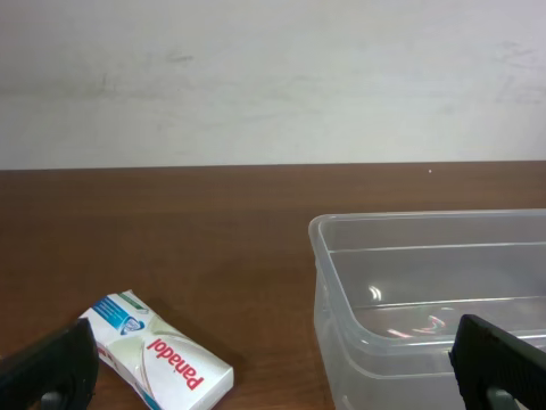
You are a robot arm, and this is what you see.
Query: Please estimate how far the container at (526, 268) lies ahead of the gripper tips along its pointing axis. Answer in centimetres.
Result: 21.4 centimetres.
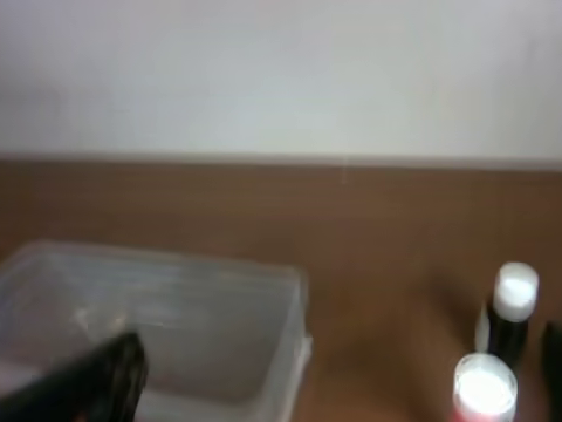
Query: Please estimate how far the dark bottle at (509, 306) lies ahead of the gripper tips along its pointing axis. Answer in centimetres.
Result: 17.4 centimetres.
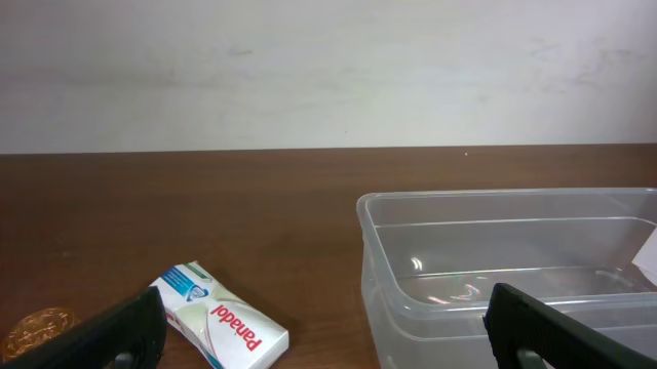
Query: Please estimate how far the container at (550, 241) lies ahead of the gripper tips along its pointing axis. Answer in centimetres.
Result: 21.4 centimetres.
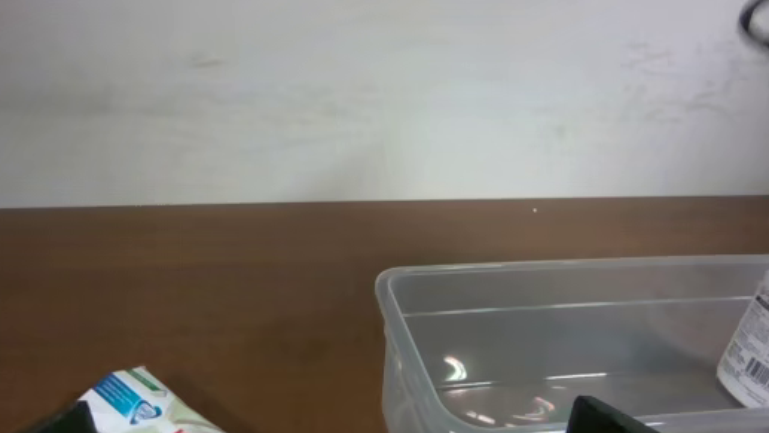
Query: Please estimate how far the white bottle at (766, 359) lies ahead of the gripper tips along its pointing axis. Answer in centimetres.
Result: 18.4 centimetres.
